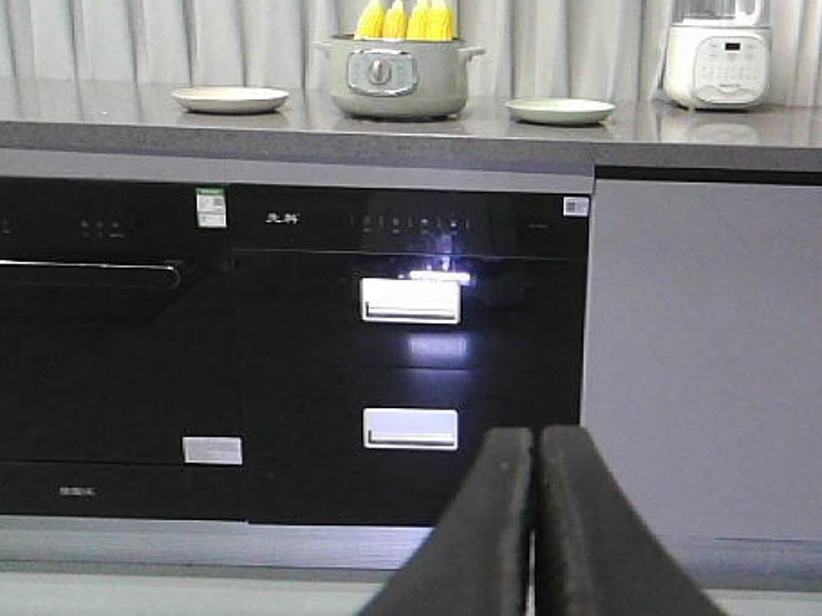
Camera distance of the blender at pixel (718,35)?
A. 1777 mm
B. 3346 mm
A
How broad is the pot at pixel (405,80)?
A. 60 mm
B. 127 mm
B
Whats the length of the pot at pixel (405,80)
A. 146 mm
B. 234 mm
B
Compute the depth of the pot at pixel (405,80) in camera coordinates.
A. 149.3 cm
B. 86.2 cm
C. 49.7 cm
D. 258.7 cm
A
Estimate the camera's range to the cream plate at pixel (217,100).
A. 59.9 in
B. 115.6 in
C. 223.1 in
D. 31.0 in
A
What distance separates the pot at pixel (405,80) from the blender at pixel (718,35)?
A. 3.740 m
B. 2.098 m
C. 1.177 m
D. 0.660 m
D
